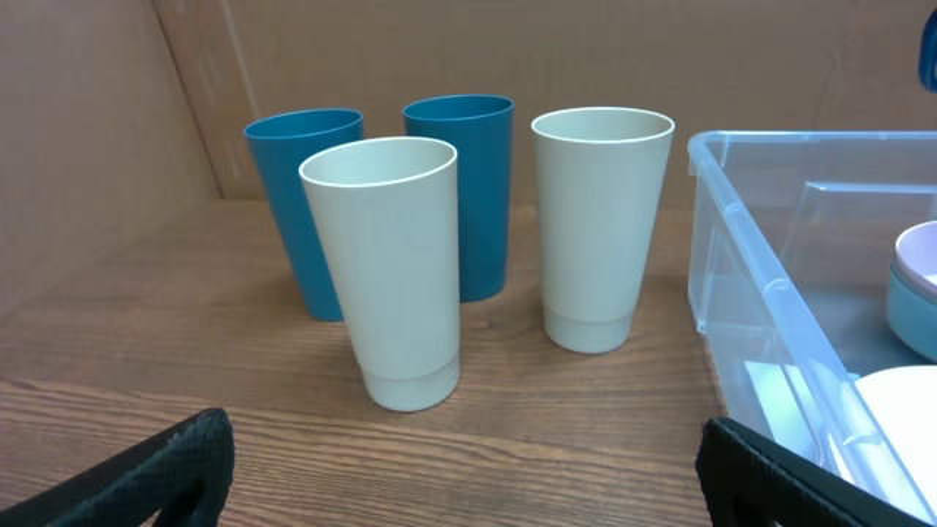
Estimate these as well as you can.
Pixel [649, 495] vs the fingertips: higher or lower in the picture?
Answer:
lower
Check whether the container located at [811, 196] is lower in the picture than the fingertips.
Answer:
no
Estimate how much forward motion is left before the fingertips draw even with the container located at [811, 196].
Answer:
about 0.290 m
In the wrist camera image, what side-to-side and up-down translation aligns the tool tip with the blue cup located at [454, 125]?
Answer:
left: 0.012 m and up: 0.011 m
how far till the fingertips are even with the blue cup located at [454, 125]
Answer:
about 0.285 m
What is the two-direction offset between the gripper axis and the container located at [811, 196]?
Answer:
right: 0.271 m and down: 0.044 m
